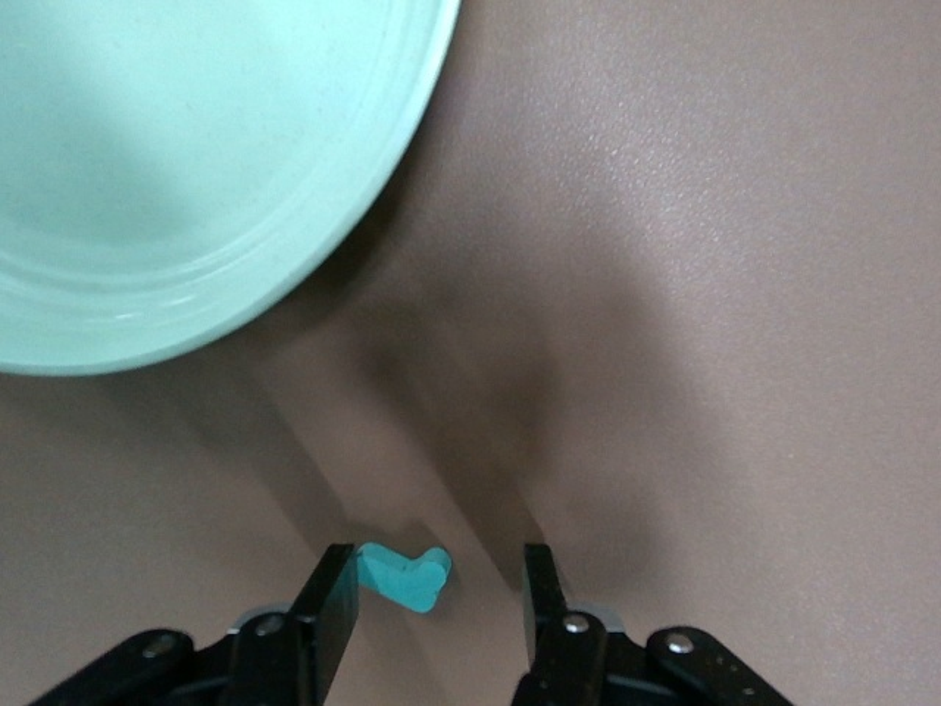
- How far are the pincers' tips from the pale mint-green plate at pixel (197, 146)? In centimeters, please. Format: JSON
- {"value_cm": 13.0}
